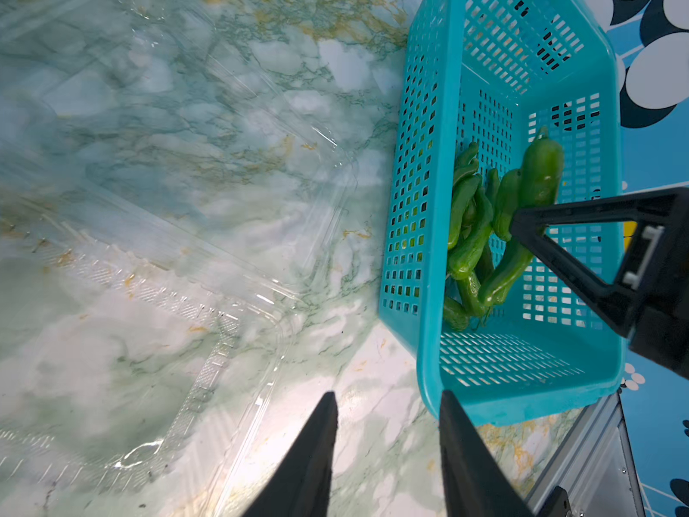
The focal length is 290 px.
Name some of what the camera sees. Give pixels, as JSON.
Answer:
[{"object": "empty clear container", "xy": [157, 268]}]

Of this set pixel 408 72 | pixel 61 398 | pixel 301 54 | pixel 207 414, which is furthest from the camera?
pixel 408 72

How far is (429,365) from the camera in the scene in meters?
0.15

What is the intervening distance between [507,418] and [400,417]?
109 millimetres

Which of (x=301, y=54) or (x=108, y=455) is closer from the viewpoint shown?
(x=108, y=455)

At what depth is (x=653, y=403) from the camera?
40.8 cm

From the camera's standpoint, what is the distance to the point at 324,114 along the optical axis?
231 millimetres

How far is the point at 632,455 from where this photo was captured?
46.1cm

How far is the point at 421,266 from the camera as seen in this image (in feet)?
0.57

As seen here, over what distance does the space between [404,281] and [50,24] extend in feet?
0.77

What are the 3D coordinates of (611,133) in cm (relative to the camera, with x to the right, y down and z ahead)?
(29.0, -12.7, 27.2)

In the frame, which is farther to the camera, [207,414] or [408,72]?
[408,72]

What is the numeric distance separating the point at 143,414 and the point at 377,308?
0.16m

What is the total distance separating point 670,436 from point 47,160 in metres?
0.76

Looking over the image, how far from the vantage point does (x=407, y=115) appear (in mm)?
234

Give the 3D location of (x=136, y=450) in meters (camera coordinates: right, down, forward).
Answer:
(-0.111, 0.097, 0.180)

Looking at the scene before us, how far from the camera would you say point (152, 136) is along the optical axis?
18.4 cm

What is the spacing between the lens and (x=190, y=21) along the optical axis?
7.59 inches
